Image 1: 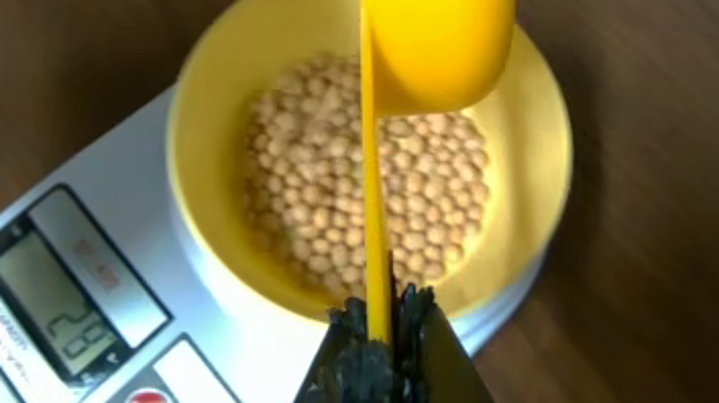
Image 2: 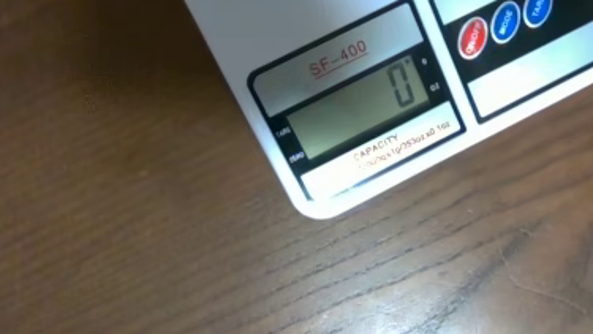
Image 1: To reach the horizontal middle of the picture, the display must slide right.
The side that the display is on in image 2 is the right.
